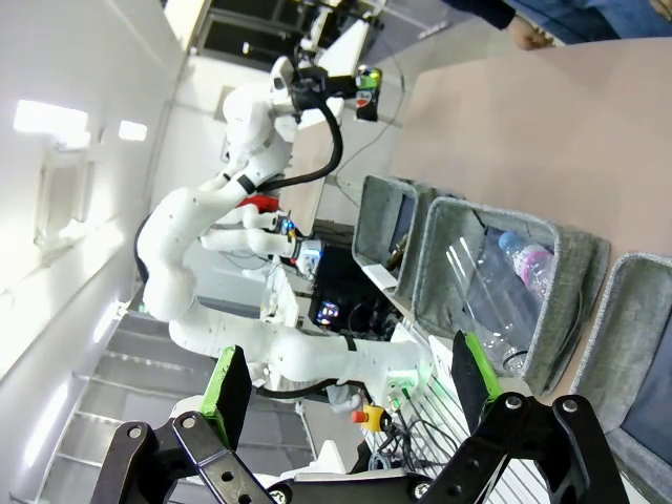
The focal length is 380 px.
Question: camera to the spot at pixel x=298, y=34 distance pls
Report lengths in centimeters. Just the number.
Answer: 554.7

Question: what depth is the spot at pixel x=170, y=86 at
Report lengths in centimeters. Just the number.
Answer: 491.5

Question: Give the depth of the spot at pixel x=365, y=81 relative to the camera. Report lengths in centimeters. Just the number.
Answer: 73.8

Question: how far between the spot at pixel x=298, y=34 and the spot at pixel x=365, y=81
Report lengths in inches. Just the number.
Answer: 232.1

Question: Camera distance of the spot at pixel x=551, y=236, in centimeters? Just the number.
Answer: 45.7

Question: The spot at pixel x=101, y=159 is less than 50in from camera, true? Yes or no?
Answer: no

